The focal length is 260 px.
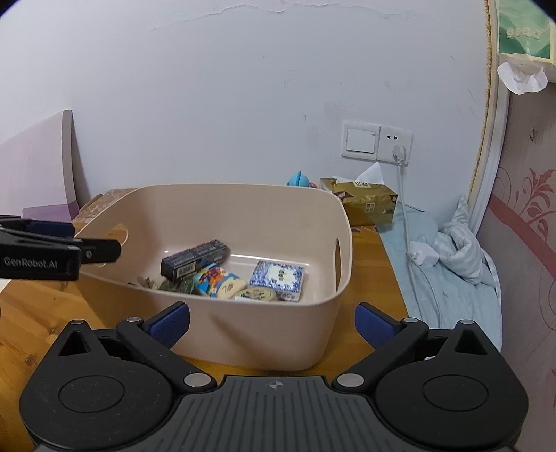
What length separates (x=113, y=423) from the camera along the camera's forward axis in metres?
0.036

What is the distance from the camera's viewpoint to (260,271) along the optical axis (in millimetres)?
336

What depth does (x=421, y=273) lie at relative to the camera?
17.48 inches

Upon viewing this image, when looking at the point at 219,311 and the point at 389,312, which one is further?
the point at 389,312

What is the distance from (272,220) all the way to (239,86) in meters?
0.370

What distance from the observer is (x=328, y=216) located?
1.028 ft

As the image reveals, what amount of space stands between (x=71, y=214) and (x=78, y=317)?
1.756ft

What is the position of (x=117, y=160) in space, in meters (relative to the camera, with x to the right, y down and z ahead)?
(-0.467, -0.249, 0.631)

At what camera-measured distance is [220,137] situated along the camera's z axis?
58.4 cm

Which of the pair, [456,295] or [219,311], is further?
[456,295]

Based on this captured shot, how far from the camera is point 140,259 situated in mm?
368

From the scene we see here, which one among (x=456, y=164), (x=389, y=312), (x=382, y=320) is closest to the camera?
(x=382, y=320)

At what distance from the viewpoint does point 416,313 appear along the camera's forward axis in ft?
1.237

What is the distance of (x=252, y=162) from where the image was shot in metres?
0.614

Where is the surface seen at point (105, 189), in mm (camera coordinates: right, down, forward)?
(-549, -178, 690)

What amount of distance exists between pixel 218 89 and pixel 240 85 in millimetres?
53

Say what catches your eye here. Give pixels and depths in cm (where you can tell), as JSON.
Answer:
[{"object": "long dark box", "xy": [195, 259], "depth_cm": 31.9}, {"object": "blue-and-white patterned box", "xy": [278, 276], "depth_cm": 32.8}, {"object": "gold tissue box", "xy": [365, 201], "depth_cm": 45.2}, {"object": "colourful packet", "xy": [215, 280], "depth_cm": 32.1}, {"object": "beige plastic bin", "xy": [243, 327], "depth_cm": 18.0}, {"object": "round tin", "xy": [255, 295]}]

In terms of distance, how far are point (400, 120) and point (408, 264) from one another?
33.6cm
